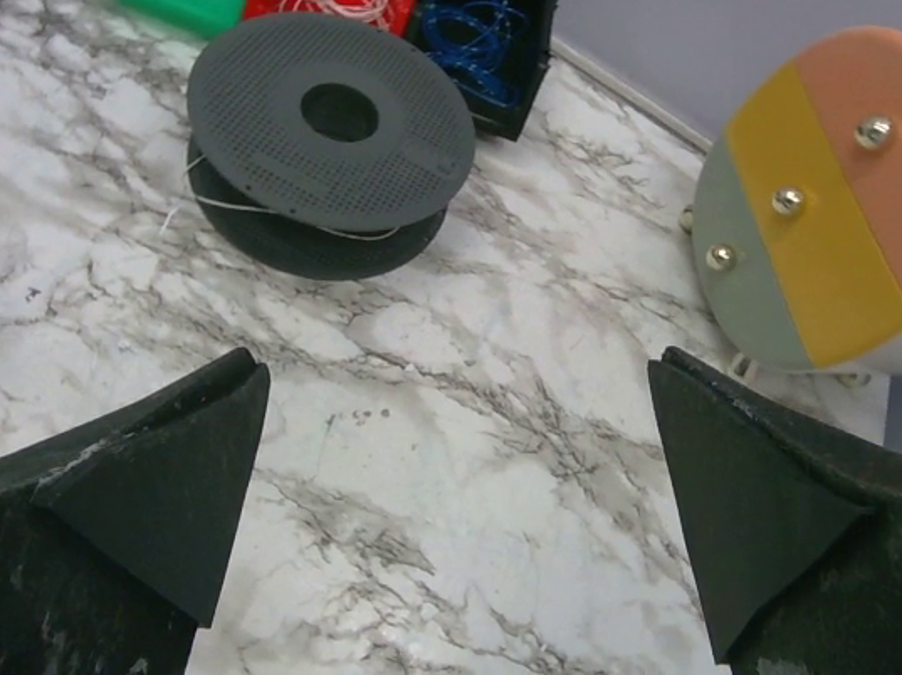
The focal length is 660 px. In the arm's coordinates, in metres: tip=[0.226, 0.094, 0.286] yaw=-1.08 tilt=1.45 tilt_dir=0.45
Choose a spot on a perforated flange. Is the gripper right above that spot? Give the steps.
Perforated flange: at (321, 113)
Spot straight below the gripper: (312, 568)
Offset right in the image: about -0.040 m
Offset up in the image: about 0.294 m
Image right, in the arm's axes = (cos(yaw), sin(yaw)) = (cos(-1.08), sin(-1.08)) = (0.471, -0.882)
Image up, in the arm's axes = (-sin(yaw), cos(yaw)) = (0.882, 0.471)
Move = offset right * image right + offset up * image up = -0.040 * (0.471, -0.882) + 0.294 * (0.882, 0.471) = (0.240, 0.174) m
Target = tip + move = (0.226, 0.094) + (0.240, 0.174) = (0.466, 0.268) m
Length of the move = sqrt(0.240^2 + 0.174^2) = 0.296 m
Lined up (within 0.02 m)? 0.296 >= 0.02, so no
